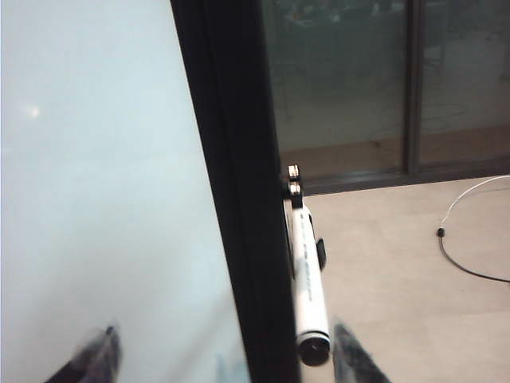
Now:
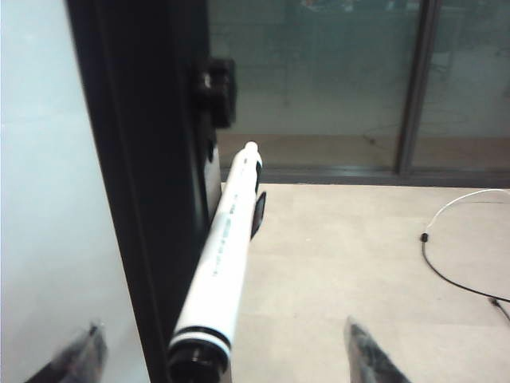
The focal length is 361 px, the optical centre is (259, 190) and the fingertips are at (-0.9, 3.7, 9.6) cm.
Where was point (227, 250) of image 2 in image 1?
[312, 283]
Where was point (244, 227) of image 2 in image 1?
[315, 265]
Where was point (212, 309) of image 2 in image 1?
[315, 320]
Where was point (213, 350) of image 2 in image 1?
[322, 341]
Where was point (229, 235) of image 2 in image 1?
[310, 273]
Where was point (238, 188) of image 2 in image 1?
[304, 239]
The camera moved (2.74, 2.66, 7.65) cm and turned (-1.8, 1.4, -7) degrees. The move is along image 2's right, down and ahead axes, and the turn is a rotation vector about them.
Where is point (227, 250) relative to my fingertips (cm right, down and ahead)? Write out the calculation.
Same point in image 1: (312, 283)
Lens distortion: small
Without the rotation = (312, 283) rotated by (1.8, -1.4, 7) degrees = (292, 276)
Disparity in x = 292 − 227 = 65 px
Pixels from centre = 292 − 259 = 33 px
Depth = (focal length × move right − pixels from centre × move ahead) / disparity = (361 × 2.74 − 33 × 7.65) / 65 = (989.14 − 252.45) / 65 = 736.69 / 65 = 11.3 cm
Right of the camera = (x − centre x) × depth / focal length = (227 − 259) × 11.3 / 361 = -1.0 cm
Down from the camera = (y − centre y) × depth / focal length = (250 − 190) × 11.3 / 361 = 1.9 cm
From the fingertips = (right, down, depth) − fingertips = (-1.0, 1.9, 11.3) − (-0.9, 3.7, 9.6) = (-0.1, -1.8, 1.7) cm
Is that point where the fingertips would close? no
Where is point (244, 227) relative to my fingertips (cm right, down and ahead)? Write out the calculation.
Same point in image 1: (315, 265)
Lens distortion: small
Without the rotation = (315, 265) rotated by (1.8, -1.4, 7) degrees = (297, 259)
Disparity in x = 297 − 244 = 53 px
Pixels from centre = 297 − 259 = 38 px
Depth = (focal length × move right − pixels from centre × move ahead) / disparity = (361 × 2.74 − 38 × 7.65) / 53 = (989.14 − 290.7) / 53 = 698.44 / 53 = 13.2 cm
Right of the camera = (x − centre x) × depth / focal length = (244 − 259) × 13.2 / 361 = -0.5 cm
Down from the camera = (y − centre y) × depth / focal length = (227 − 190) × 13.2 / 361 = 1.4 cm
From the fingertips = (right, down, depth) − fingertips = (-0.5, 1.4, 13.2) − (-0.9, 3.7, 9.6) = (0.4, -2.3, 3.6) cm
Is that point where the fingertips would close? no
